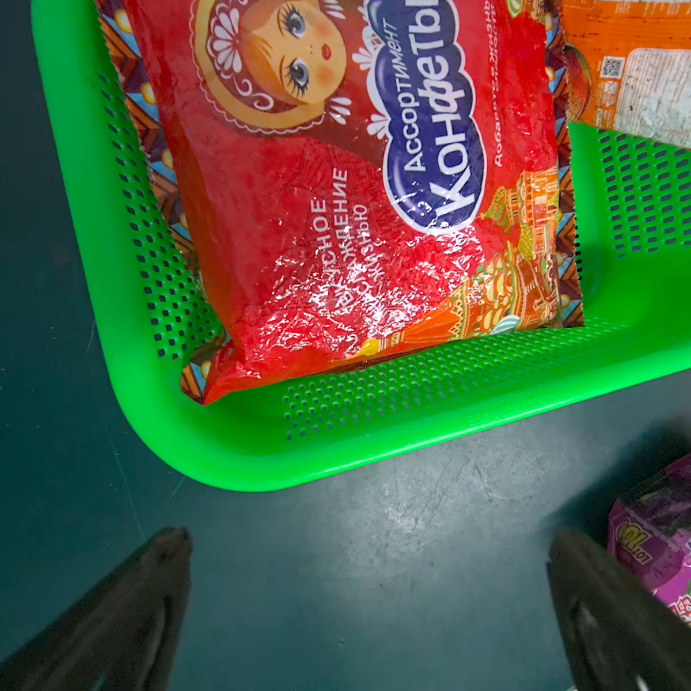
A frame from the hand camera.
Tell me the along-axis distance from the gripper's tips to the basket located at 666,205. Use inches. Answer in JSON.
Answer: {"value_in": 8.7}
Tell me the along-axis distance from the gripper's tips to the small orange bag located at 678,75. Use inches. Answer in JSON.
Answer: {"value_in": 7.1}
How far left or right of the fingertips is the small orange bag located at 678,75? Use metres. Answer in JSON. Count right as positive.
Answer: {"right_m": 0.163}
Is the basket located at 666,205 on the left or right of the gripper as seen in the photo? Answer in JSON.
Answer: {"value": "right"}
